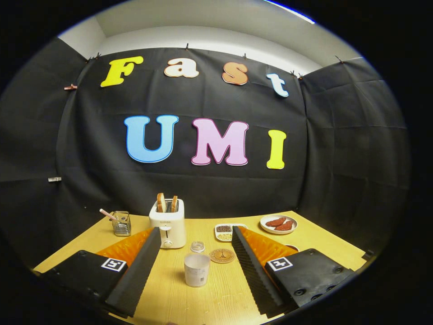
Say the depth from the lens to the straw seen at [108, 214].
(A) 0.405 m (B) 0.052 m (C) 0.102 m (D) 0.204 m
(A)

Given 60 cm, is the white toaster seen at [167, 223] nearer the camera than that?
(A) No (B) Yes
(B)

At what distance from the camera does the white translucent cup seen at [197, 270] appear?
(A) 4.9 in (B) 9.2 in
(B)

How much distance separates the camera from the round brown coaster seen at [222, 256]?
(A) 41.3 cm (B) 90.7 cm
(A)

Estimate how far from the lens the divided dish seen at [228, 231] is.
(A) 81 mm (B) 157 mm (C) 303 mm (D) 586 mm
(D)

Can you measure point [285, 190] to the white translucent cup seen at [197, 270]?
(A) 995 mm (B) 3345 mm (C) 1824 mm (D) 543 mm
(A)

